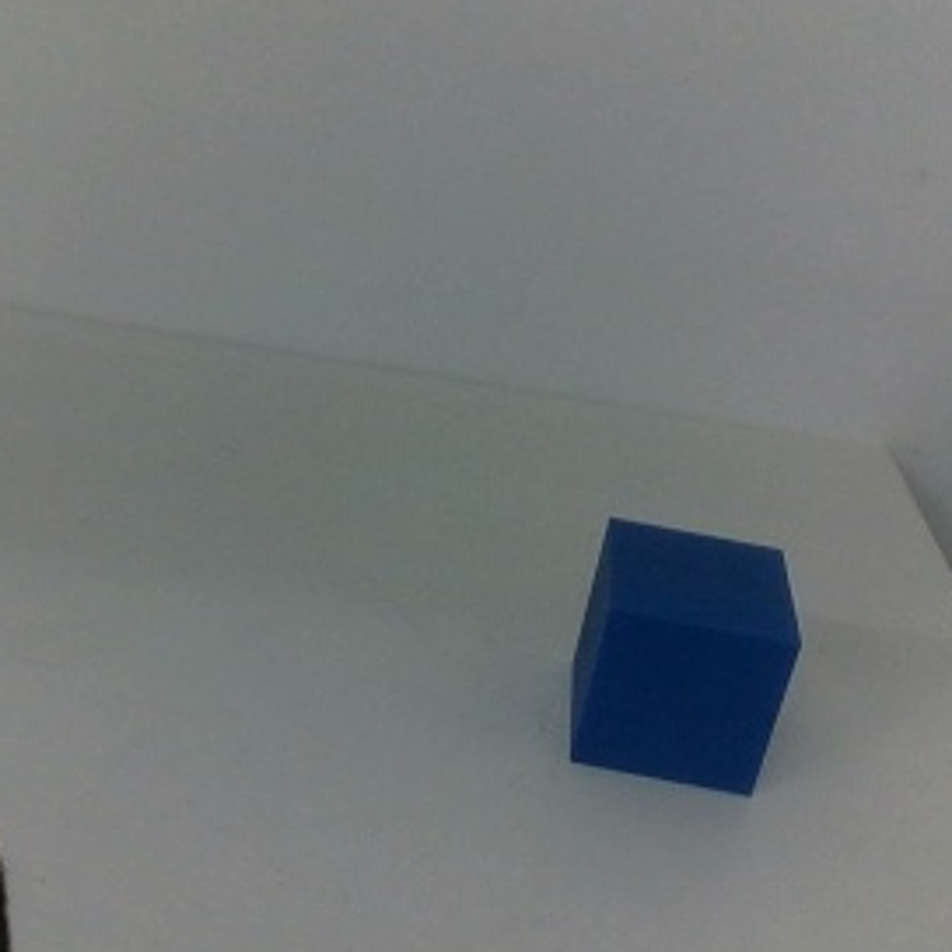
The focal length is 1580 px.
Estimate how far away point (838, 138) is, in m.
0.60
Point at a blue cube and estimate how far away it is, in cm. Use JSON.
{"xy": [684, 659], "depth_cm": 40.0}
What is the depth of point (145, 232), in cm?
62.5
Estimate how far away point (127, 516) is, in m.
0.51
